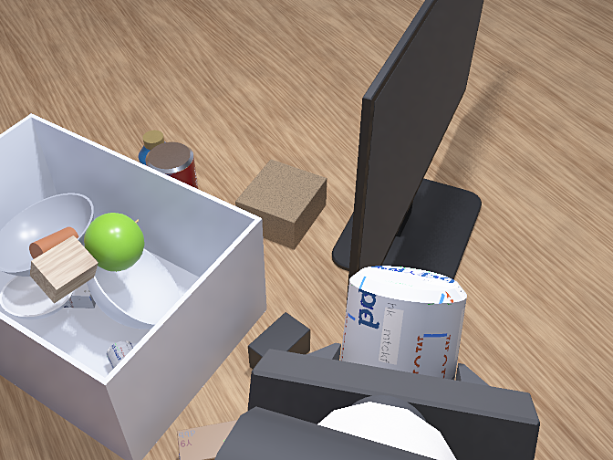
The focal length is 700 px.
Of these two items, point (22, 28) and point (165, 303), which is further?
point (22, 28)

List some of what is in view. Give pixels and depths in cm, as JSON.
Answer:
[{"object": "bowl", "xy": [36, 227], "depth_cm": 94.5}, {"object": "monitor", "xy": [408, 149], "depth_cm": 79.7}]

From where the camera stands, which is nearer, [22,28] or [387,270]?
[387,270]

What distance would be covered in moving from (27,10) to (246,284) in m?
0.98

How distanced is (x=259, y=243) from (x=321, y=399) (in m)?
0.49

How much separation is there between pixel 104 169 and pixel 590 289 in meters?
0.67

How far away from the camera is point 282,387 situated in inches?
13.43

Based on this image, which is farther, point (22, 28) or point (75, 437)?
point (22, 28)

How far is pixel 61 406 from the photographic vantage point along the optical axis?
782mm

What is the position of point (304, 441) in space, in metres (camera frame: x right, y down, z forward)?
(-0.001, 0.067, 0.220)

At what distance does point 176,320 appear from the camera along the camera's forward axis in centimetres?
71.9

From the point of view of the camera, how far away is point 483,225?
40.72 inches

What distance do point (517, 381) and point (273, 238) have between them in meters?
0.38

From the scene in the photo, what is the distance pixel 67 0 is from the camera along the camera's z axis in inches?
59.20

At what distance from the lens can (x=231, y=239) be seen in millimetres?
854

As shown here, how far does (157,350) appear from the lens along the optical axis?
707 millimetres

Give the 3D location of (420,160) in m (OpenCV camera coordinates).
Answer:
(0.148, -0.090, 0.909)

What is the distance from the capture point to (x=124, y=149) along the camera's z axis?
115.3 centimetres
